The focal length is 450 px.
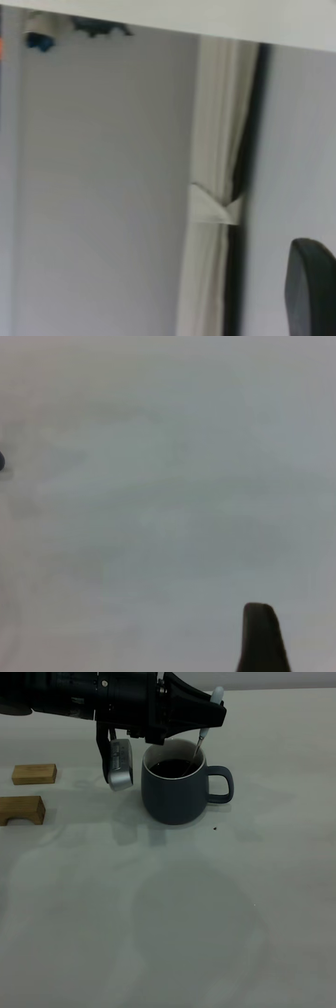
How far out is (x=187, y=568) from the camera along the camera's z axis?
0.505m

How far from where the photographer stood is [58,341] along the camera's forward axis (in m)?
0.692

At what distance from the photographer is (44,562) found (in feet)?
1.673

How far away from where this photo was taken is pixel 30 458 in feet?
1.913

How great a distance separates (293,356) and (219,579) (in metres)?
0.372

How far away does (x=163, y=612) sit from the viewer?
47.9 cm

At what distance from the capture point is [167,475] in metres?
0.568

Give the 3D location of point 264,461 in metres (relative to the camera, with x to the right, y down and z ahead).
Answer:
(0.123, -0.055, 0.578)

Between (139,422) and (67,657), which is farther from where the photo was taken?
(139,422)

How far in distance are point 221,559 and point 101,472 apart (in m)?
0.188

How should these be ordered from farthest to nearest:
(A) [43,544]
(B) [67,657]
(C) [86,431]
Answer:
(C) [86,431] → (A) [43,544] → (B) [67,657]

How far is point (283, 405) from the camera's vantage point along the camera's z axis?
2.050ft

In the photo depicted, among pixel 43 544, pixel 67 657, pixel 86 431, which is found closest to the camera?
pixel 67 657

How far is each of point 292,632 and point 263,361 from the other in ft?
1.308

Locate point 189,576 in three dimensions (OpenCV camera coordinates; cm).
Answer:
(2.3, 8.1, 50.0)

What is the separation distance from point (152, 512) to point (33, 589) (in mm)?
159

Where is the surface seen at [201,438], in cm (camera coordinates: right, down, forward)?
(4.5, -8.7, 59.7)

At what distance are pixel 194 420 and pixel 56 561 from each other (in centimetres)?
26.2

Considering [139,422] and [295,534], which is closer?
[295,534]

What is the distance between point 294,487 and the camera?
557mm

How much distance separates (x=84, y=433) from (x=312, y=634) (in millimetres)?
373

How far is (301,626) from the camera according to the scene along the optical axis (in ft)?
1.542

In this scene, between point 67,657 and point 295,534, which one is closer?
point 67,657
